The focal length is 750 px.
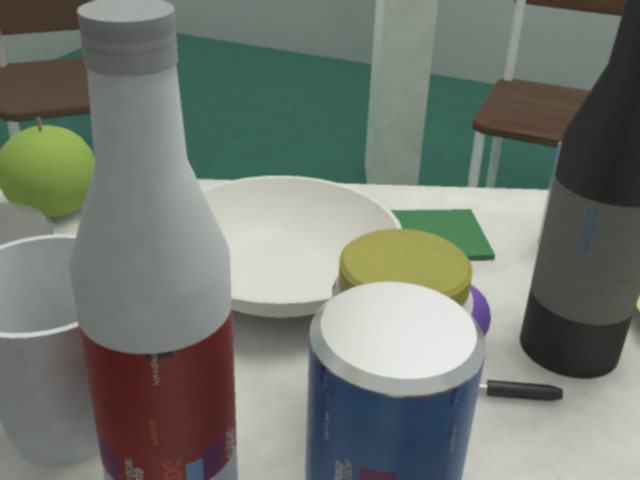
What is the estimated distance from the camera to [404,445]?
0.27 metres

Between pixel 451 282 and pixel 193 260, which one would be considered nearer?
pixel 193 260

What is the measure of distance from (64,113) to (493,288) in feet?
5.76

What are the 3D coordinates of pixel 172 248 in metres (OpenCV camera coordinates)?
(-0.051, 0.003, 0.262)

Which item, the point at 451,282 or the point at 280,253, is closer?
the point at 451,282

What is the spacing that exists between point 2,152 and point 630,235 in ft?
1.41

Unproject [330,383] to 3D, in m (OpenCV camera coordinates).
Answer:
(0.004, 0.051, 0.268)

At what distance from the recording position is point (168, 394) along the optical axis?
11.25 inches

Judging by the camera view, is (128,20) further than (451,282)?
No

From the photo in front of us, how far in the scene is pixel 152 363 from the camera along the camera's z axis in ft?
0.91

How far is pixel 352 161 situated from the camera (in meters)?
2.86

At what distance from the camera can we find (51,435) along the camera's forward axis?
358 millimetres

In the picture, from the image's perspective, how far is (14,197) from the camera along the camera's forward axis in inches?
21.69

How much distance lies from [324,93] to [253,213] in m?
2.99

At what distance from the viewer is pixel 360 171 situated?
2.79 m

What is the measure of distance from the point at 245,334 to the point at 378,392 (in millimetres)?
222

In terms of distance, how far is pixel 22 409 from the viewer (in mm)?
346
